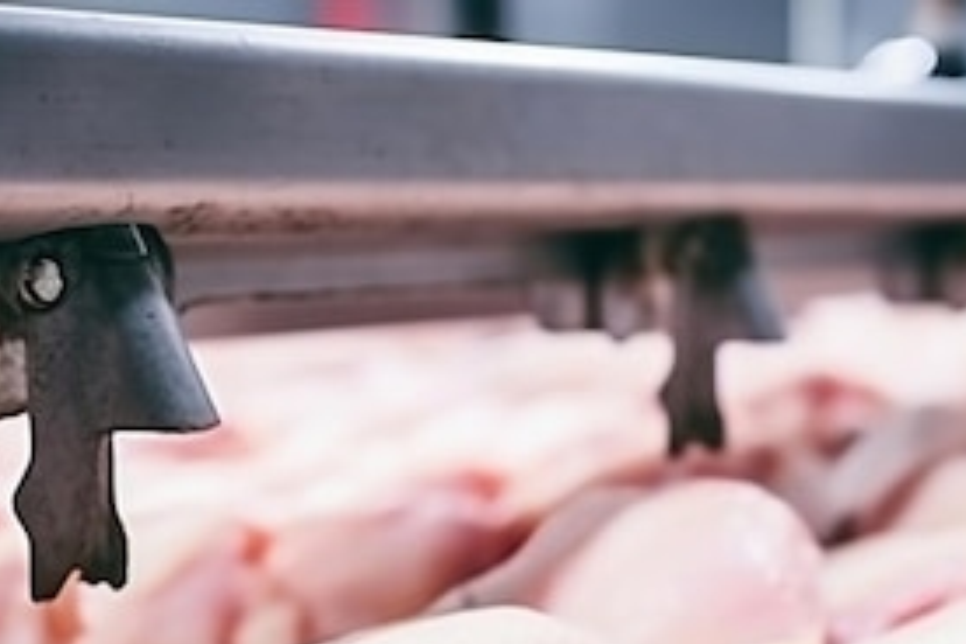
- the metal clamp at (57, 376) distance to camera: 71.0cm
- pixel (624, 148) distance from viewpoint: 85.7cm
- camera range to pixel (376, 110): 76.3cm
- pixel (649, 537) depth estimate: 84.5cm
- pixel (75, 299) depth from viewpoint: 70.5cm
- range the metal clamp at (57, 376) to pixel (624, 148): 19.9cm
